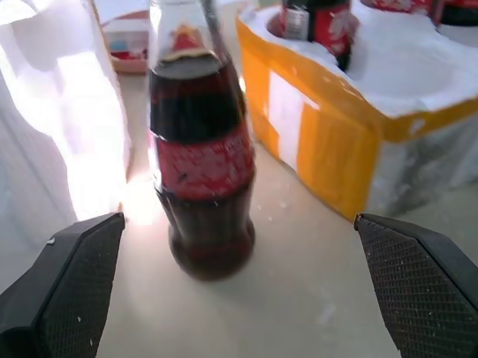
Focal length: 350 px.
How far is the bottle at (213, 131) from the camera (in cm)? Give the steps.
Physical size: about 4.9 cm
Endpoints: (150, 133), (248, 131)
Size in pixels = sqrt((248 - 150)^2 + (133 - 131)^2) = 98 px
Distance from the camera = focal length * physical size / size in pixels = 350 * 4.9 / 98 = 17.5 cm
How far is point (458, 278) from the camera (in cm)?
6.5
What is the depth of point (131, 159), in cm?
33.5
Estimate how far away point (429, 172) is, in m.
0.23
